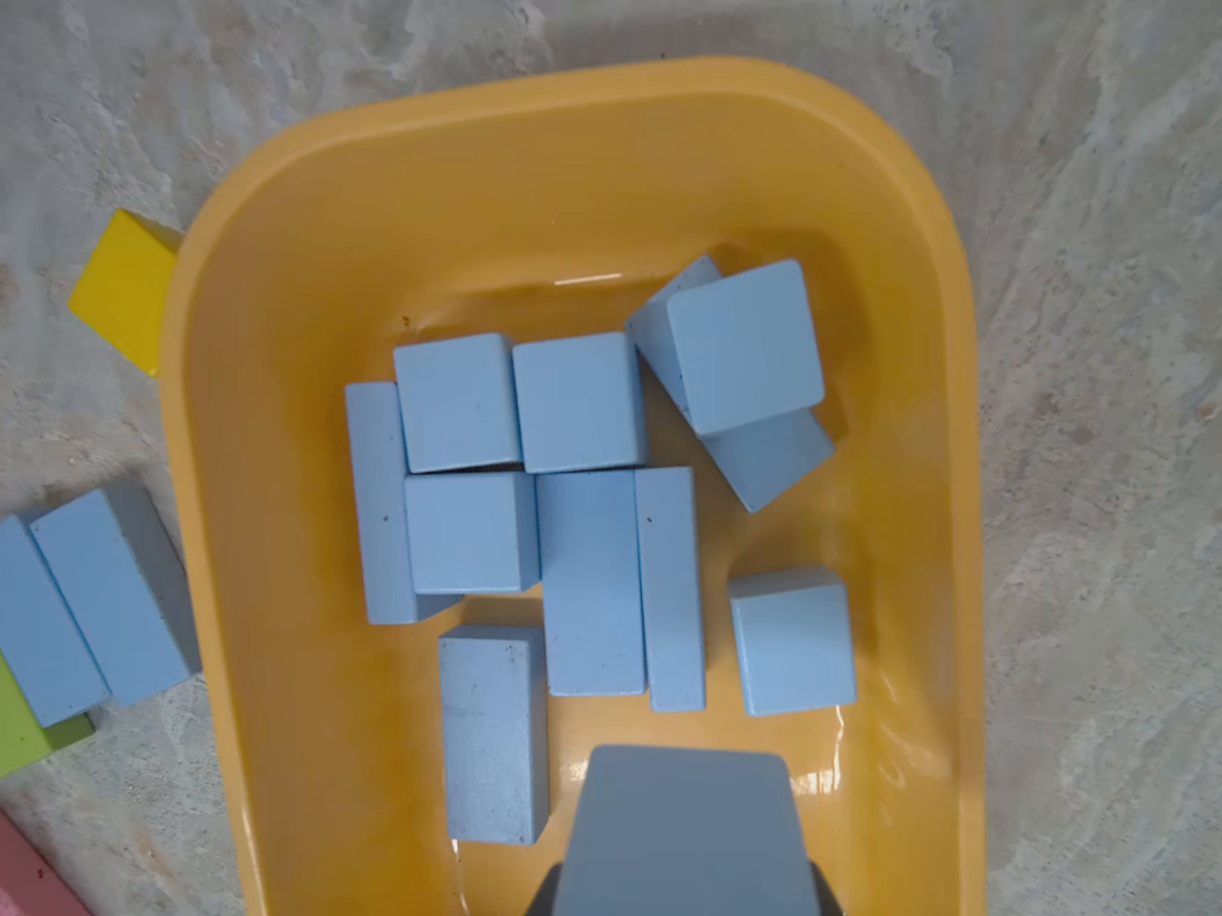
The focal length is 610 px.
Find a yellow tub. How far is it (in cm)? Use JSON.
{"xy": [494, 208], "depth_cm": 14.7}
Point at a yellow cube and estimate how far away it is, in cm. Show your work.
Position in the image: (124, 284)
Edge pixels: (111, 342), (160, 225)
Apparent size = sqrt((160 - 111)^2 + (342 - 225)^2) = 127 px
Real size ≈ 3.3 cm
Distance = focal length * real size / apparent size = 610 * 3.3 / 127 = 15.9 cm
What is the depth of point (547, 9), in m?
0.17
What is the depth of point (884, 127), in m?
0.11
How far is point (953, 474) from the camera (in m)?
0.12
